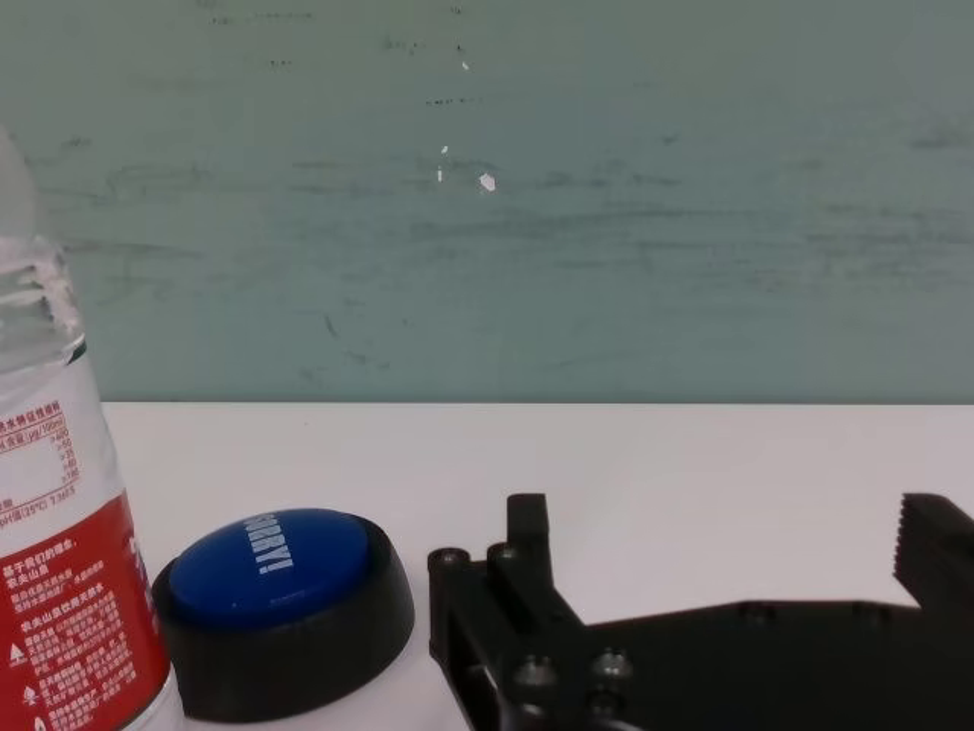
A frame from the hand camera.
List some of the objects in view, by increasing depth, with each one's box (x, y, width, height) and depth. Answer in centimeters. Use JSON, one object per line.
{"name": "plastic water bottle", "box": [0, 128, 183, 603], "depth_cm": 21.4}
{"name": "blue push button", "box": [169, 509, 201, 121], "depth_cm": 29.0}

